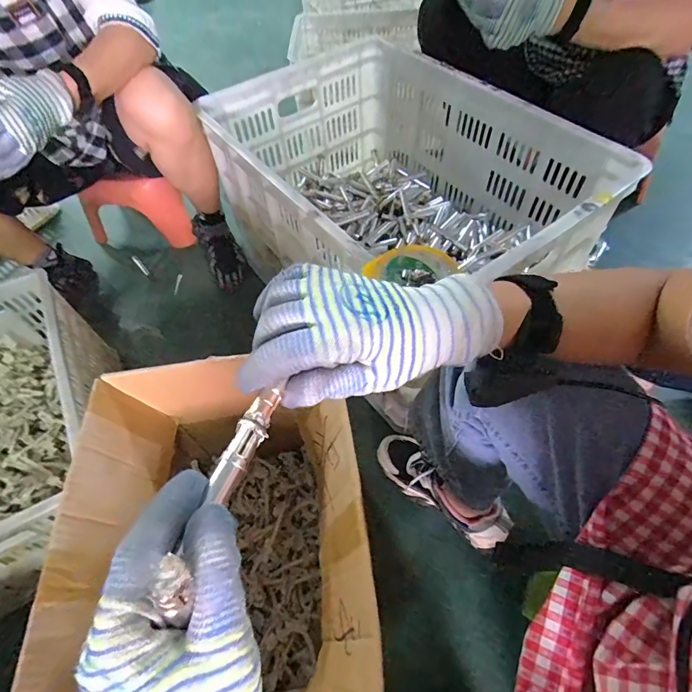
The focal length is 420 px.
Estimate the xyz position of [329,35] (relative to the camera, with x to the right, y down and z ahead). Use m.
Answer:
(-0.049, -0.949, 1.274)

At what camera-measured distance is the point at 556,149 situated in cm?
70.0

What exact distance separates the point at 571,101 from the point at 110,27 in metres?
0.86

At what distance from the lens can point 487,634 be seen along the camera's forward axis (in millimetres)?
641

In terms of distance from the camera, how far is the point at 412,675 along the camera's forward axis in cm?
62.0

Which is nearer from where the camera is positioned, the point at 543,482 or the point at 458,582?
the point at 543,482

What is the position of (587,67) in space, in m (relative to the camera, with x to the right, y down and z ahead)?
(0.422, -0.486, 0.726)

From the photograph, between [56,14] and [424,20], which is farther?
[424,20]

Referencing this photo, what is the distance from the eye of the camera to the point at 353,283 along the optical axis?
0.26 metres

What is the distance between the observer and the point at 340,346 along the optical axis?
238 millimetres

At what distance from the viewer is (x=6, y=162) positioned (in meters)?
0.55

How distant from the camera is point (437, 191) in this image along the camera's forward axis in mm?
990

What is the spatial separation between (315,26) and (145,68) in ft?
2.56

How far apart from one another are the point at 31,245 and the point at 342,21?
42.07 inches

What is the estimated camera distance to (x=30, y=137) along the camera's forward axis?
54.9 cm

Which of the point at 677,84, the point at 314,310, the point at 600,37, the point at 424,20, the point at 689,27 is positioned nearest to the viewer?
the point at 314,310

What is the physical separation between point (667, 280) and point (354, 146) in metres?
0.89

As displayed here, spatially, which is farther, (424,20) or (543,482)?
(424,20)

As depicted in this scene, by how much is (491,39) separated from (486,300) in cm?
50.8

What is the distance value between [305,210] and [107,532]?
1.535 feet

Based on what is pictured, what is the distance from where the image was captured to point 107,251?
114.0 centimetres

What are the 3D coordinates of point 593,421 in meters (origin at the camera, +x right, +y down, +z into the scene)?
(0.215, 0.065, 0.361)

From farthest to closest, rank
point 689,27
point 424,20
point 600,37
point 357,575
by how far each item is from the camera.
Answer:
1. point 424,20
2. point 689,27
3. point 600,37
4. point 357,575
